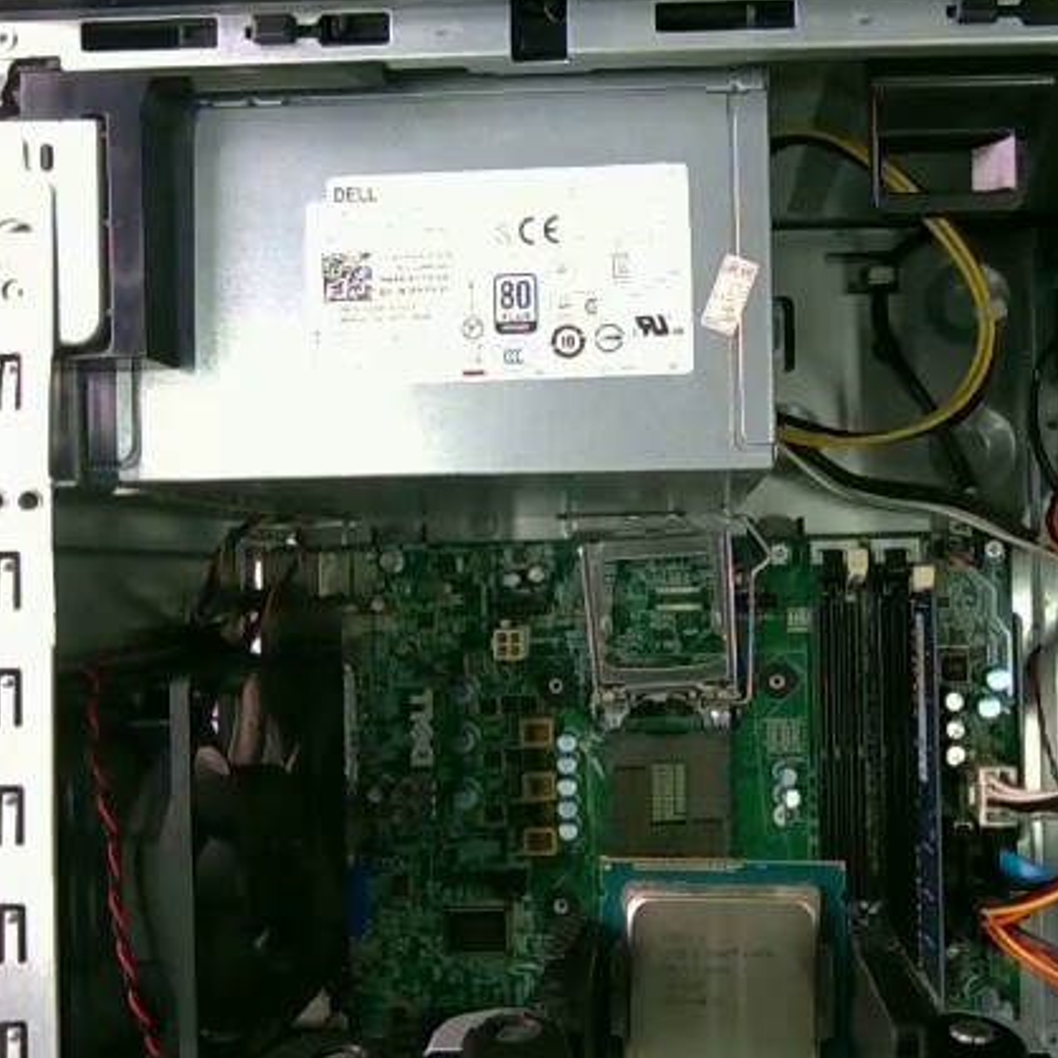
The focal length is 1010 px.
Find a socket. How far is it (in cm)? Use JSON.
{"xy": [672, 793], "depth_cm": 33.8}
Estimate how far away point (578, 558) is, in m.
0.340
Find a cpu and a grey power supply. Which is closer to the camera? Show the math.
Cpu: at (722, 988), depth ≈ 15.1 cm
Grey power supply: at (451, 277), depth ≈ 20.1 cm
Comparison: 15.1 < 20.1
Closer to the camera: cpu
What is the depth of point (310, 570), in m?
0.311
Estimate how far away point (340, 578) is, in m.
0.332
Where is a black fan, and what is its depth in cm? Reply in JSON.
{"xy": [213, 808], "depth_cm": 22.0}
